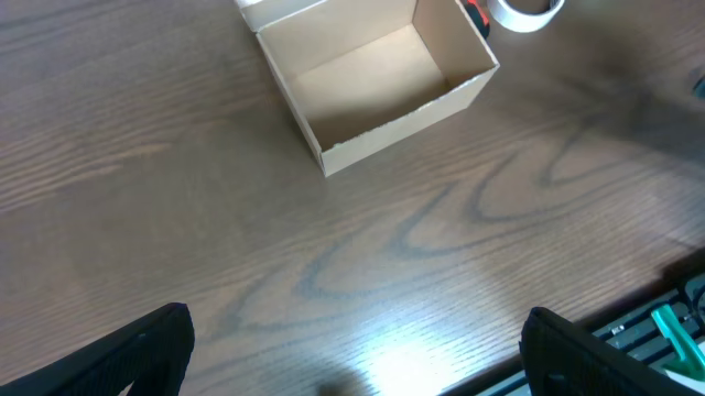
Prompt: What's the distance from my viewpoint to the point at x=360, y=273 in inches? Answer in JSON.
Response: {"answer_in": 15.7}

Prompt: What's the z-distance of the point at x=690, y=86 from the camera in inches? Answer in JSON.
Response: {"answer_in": 17.4}

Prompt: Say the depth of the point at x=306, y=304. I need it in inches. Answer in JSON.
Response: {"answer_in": 15.4}

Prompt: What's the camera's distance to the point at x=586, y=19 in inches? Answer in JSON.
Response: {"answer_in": 18.0}

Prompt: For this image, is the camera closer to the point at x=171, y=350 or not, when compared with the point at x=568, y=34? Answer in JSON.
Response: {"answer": true}

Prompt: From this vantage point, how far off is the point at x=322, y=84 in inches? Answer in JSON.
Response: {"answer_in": 17.1}

